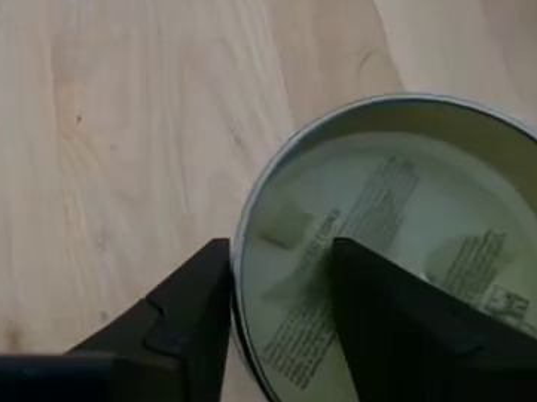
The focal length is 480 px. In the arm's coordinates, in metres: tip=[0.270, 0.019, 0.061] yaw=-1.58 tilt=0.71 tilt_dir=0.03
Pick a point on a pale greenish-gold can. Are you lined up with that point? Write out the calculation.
Pale greenish-gold can: pixel (436, 261)
Going straight down, the gripper lands at: (280, 257)
Offset right in the image ≈ 0.034 m
Offset up in the image ≈ -0.002 m
Image right, in the arm's axes = (cos(yaw), sin(yaw)) = (cos(-1.58), sin(-1.58)) = (-0.009, -1.000)
Image up, in the arm's axes = (-sin(yaw), cos(yaw)) = (1.000, -0.009)
Move = offset right × image right + offset up × image up = 0.034 × (-0.009, -1.000) + (-0.002) × (1.000, -0.009) = (-0.002, -0.034) m
Goal = tip + move = (0.270, 0.019) + (-0.002, -0.034) = (0.268, -0.015) m
Distance to move = √((-0.002)² + (-0.034)²) = 0.034 m
Lined up (within 0.02 m)? 0.034 ≥ 0.02, so no
